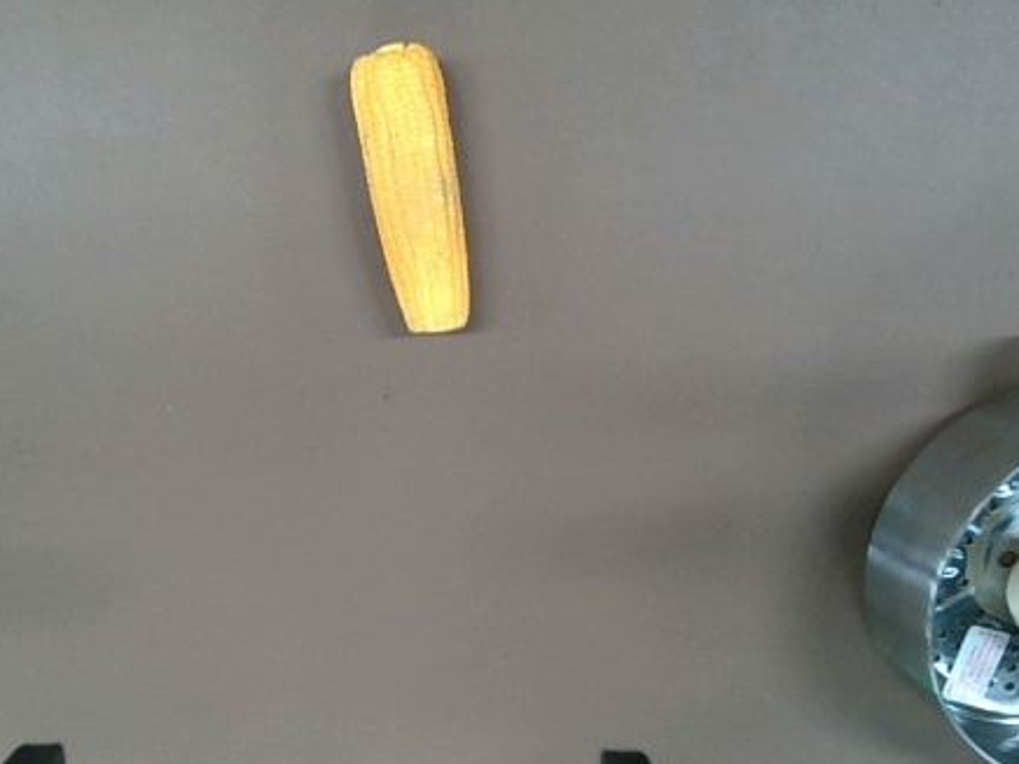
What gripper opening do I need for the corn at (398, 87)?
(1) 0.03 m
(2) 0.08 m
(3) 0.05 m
(3)
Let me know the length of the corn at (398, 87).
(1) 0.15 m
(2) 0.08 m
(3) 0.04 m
(1)
